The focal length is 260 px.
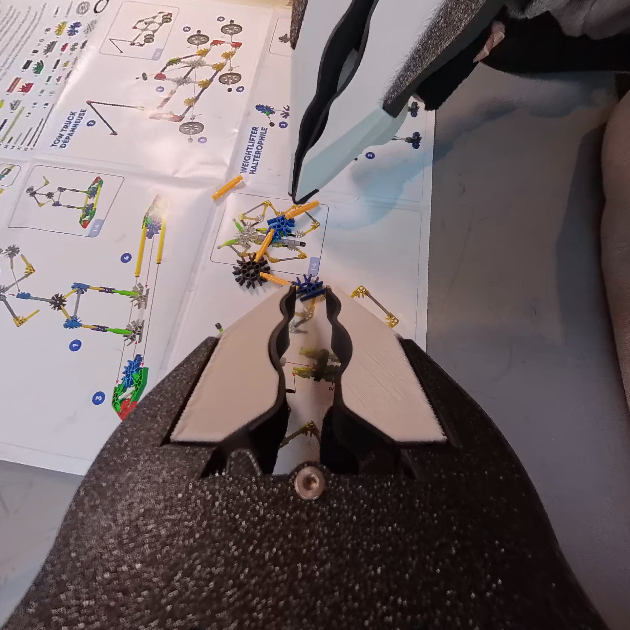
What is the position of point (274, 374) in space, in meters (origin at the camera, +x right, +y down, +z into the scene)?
(-0.013, 0.018, 0.081)

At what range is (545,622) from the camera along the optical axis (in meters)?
0.04

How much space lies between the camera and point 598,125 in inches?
7.76

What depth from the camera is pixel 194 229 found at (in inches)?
6.97

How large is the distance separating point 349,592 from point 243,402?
4.5 cm

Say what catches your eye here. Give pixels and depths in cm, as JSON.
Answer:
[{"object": "blue hub", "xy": [308, 287], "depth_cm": 16.2}]

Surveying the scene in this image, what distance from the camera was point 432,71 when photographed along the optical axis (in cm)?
10.5

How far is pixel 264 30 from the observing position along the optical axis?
233 millimetres

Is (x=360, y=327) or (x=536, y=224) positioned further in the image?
(x=536, y=224)

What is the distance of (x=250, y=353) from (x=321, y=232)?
0.372 feet

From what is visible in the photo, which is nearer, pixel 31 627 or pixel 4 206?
pixel 31 627

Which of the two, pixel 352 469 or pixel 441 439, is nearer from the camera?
pixel 441 439

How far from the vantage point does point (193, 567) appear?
4.2cm

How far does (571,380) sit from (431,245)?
108 millimetres

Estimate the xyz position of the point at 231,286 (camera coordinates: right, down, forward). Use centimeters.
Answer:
(-5.2, -1.8, 16.6)

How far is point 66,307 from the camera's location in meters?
0.16

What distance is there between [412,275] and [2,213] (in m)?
0.28

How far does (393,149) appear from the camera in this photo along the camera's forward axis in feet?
0.64
